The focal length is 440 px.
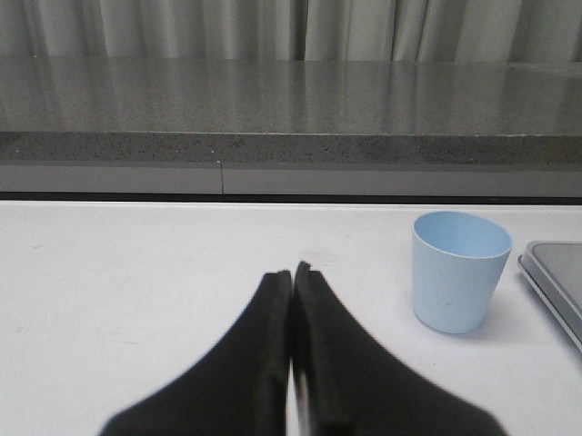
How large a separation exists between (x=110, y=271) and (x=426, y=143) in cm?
38.8

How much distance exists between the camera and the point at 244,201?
604 mm

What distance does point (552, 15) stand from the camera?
1.113 meters

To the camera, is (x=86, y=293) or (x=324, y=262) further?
(x=324, y=262)

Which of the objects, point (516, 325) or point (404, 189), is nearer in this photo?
point (516, 325)

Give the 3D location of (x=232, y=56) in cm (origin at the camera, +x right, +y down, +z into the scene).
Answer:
(-14.8, -35.1, 111.3)

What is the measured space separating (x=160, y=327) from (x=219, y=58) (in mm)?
884

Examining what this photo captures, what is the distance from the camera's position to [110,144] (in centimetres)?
55.9

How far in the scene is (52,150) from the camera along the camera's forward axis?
1.849 feet

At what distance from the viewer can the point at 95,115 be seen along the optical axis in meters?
0.619

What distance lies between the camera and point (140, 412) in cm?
6.0

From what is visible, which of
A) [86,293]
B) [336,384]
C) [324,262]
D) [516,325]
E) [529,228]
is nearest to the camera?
[336,384]

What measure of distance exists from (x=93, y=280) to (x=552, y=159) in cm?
54.8

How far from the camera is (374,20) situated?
1.075 metres

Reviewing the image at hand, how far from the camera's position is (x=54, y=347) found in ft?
1.163

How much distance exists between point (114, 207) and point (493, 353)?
0.460m

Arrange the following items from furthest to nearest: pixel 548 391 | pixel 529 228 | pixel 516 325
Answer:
pixel 529 228 > pixel 516 325 > pixel 548 391

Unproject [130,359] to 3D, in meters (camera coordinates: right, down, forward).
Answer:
(-0.123, 0.123, 0.343)

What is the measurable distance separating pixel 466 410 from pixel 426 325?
344 millimetres

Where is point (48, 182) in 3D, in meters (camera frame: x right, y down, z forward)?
(-0.320, -0.021, 0.593)

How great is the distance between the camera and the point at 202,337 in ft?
1.199

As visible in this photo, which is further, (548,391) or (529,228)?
(529,228)

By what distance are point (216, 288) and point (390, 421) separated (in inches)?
14.99
